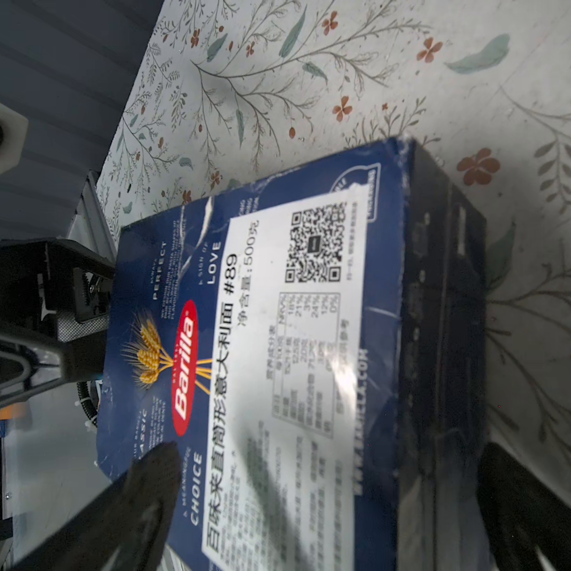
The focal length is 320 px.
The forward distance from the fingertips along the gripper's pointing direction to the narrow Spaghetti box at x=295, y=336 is 14 mm.
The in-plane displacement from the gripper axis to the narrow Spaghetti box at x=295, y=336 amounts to 8 mm left and 32 mm up.
